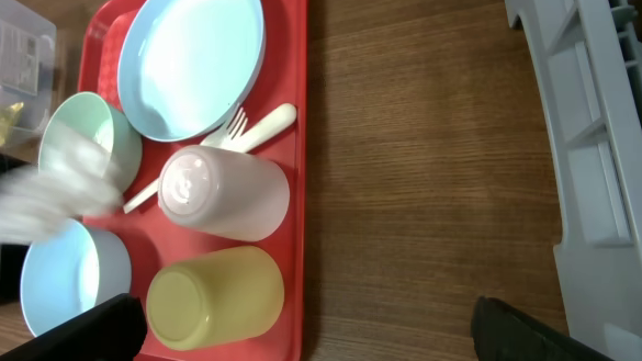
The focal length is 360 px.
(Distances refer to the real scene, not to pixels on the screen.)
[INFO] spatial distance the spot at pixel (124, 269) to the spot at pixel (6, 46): 31 centimetres.
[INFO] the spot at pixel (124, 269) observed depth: 34 centimetres.
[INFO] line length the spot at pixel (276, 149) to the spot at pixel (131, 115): 17 centimetres.
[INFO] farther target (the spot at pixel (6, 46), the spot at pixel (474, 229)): The spot at pixel (6, 46).
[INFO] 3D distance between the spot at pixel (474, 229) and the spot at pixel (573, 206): 7 centimetres.
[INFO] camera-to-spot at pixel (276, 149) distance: 31 centimetres.
